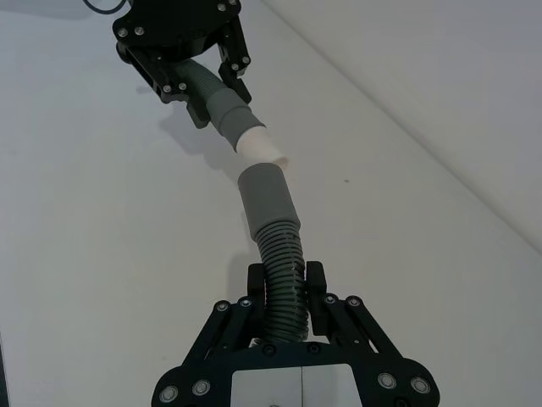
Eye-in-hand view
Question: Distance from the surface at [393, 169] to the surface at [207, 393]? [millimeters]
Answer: Approximately 347 millimeters.

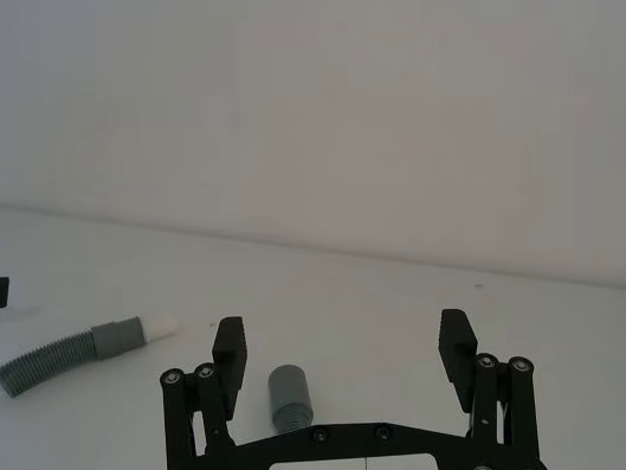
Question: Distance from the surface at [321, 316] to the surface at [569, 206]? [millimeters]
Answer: Approximately 295 millimeters.

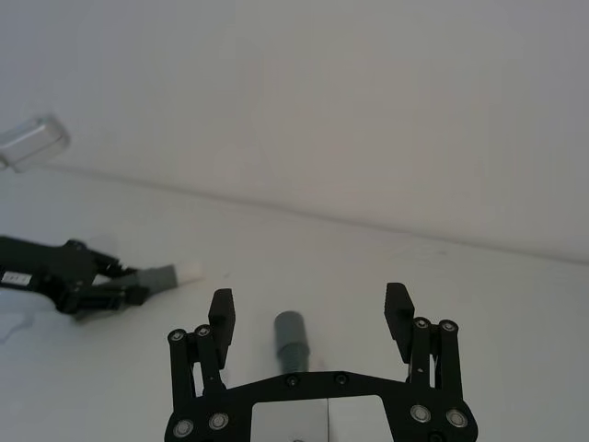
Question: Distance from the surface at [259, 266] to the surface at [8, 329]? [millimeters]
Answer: Approximately 241 millimeters.

